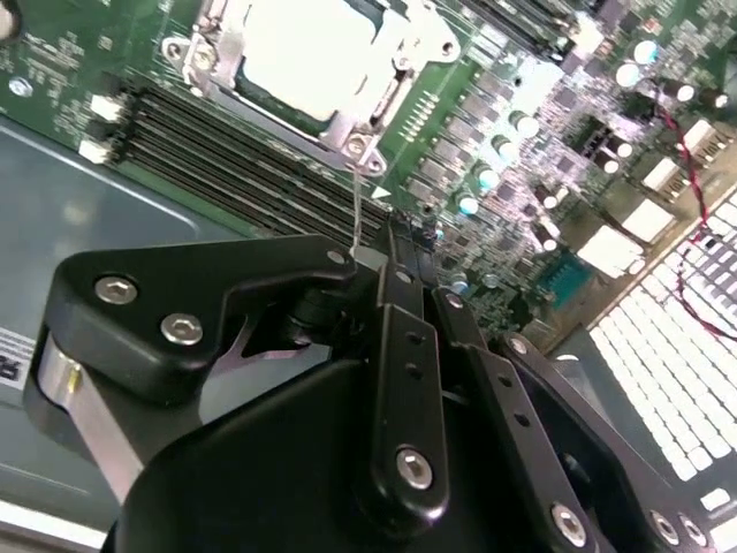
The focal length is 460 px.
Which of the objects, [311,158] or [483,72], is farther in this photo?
[311,158]

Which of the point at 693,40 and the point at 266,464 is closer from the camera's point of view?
the point at 266,464

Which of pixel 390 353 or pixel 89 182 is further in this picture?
pixel 89 182

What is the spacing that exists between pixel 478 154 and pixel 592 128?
0.049 m

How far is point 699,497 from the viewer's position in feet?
0.445

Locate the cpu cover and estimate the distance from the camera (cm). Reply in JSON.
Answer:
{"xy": [221, 48], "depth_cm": 17.6}

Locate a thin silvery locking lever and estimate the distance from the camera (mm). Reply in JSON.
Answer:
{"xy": [358, 207], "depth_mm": 212}

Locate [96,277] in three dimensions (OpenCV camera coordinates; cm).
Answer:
(-4.3, 0.0, 7.2)

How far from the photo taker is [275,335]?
10.7cm

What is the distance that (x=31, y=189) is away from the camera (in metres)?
0.205

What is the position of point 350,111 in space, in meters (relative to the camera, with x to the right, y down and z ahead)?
(-0.007, -0.067, 0.187)

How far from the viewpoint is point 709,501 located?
133 millimetres

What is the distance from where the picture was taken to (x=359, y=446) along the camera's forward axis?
68 millimetres

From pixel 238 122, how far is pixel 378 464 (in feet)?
0.561

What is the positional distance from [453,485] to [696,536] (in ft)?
0.151

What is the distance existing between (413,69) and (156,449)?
165 mm

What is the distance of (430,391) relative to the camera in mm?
79

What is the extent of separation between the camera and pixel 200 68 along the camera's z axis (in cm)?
18.1

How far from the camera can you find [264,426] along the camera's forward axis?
67 millimetres
